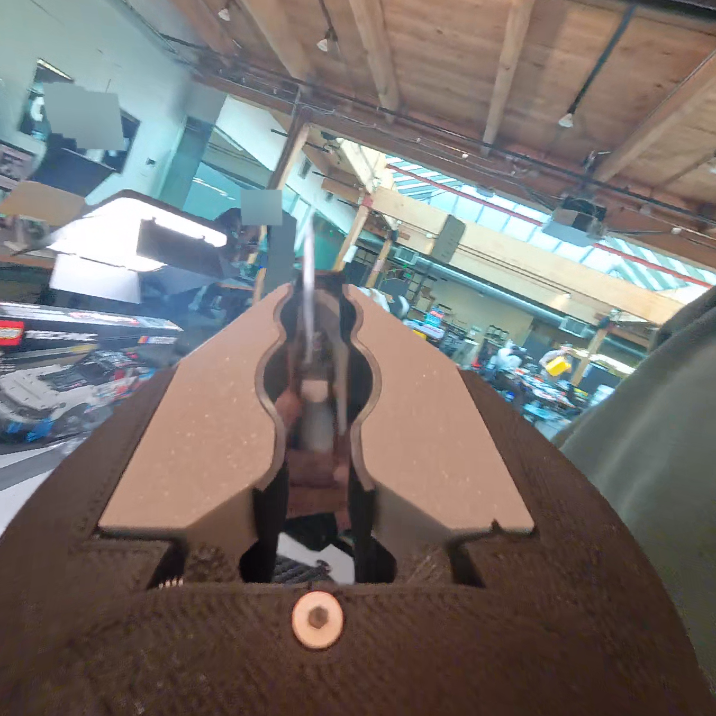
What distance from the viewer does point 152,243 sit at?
627 millimetres

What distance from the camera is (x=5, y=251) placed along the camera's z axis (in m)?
1.699

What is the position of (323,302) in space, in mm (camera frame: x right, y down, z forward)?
(-15, -23, 165)

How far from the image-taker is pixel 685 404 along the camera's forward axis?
0.922 ft

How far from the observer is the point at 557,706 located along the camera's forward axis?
0.159 ft

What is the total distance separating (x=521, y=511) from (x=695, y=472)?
23.5 cm

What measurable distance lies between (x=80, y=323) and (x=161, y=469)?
799 millimetres

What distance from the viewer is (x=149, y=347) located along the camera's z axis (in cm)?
87.7

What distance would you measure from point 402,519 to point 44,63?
5.990 metres

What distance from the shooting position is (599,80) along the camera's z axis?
136.28 inches

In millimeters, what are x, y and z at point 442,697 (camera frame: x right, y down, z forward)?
(8, 35, 48)

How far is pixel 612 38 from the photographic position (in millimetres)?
2963

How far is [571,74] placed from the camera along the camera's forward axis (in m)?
3.489

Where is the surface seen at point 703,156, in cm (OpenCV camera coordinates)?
(304.2, -182.7, 398.6)

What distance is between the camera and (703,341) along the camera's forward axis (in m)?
0.310
